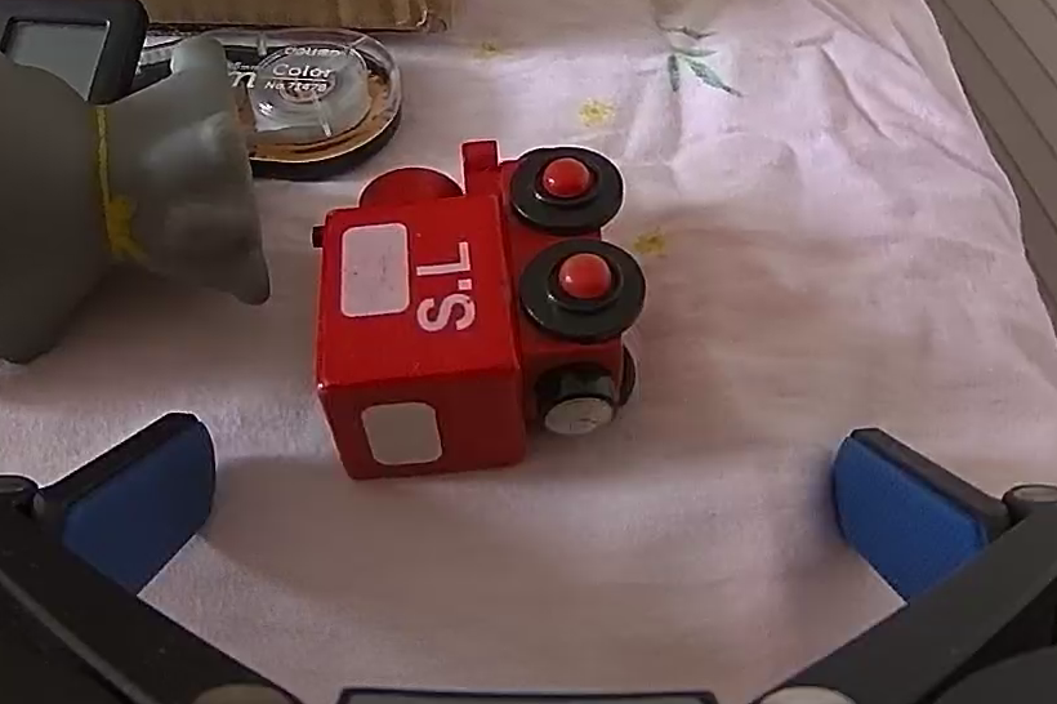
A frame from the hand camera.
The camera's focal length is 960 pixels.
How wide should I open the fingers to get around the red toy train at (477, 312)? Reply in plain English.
I'd say 4.8 cm.
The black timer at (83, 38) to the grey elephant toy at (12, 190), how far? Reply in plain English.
It comes to 6.6 cm.
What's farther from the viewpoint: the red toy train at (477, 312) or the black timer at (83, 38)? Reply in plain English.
The black timer, I'd say.
